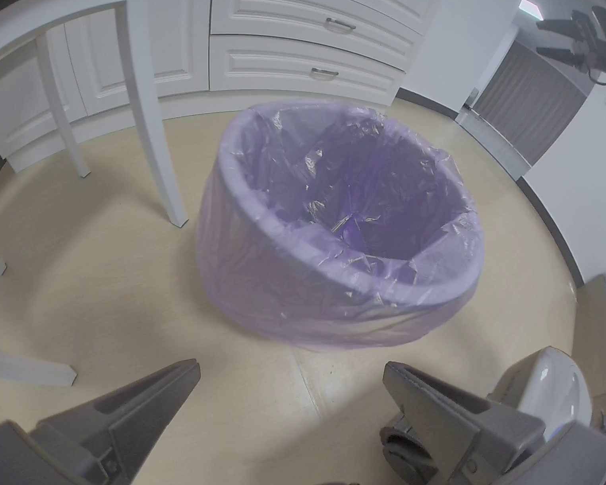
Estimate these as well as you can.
deeper object, the spot at (163, 422) vs the spot at (137, 345) = the spot at (137, 345)
deeper object, the spot at (455, 127) vs the spot at (322, 239) = the spot at (455, 127)
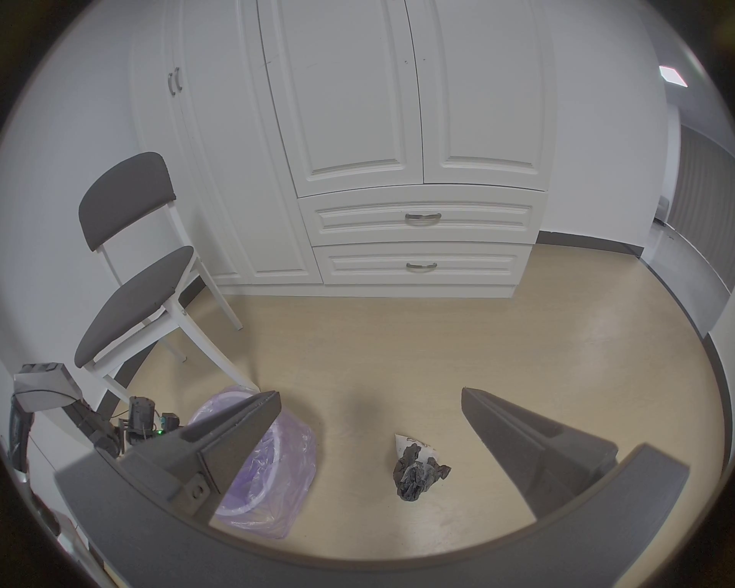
deeper object, the spot at (389, 344) vs the spot at (310, 274) = the spot at (310, 274)
deeper object, the spot at (391, 437) vs the spot at (209, 377) = the spot at (209, 377)
